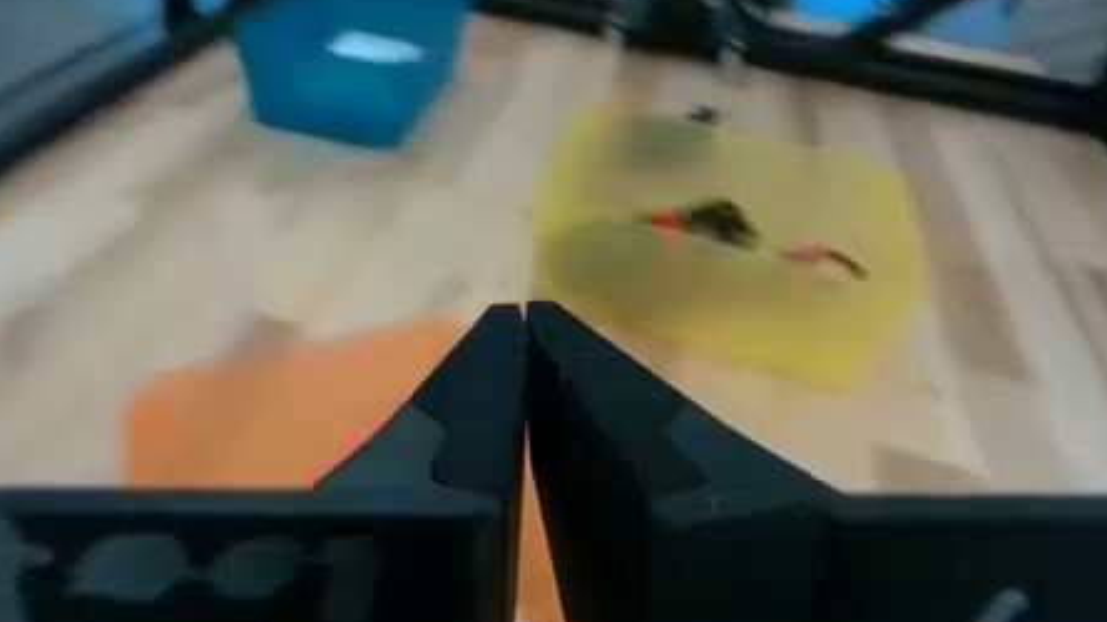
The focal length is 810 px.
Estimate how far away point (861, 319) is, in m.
0.369
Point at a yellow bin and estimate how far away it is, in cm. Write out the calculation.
Pixel: (764, 307)
Edge pixels: (538, 207), (923, 288)
Span in the image = √((923 - 538)² + (288 - 207)²) = 393 px
True span ≈ 18.0 cm
Distance from the camera = focal length × true span / span in the image = 810 × 18.0 / 393 = 37.1 cm
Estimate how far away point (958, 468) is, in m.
0.356
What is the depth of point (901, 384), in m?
0.401
